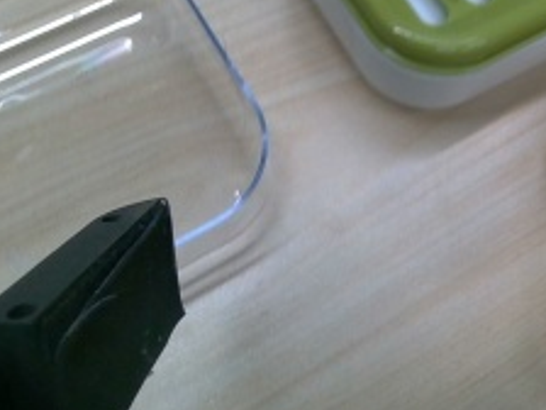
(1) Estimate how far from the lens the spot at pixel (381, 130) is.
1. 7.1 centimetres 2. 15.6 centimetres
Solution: 2
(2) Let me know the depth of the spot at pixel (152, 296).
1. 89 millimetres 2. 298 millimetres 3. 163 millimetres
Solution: 1
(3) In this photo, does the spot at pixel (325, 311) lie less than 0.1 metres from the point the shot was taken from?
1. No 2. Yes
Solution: 1
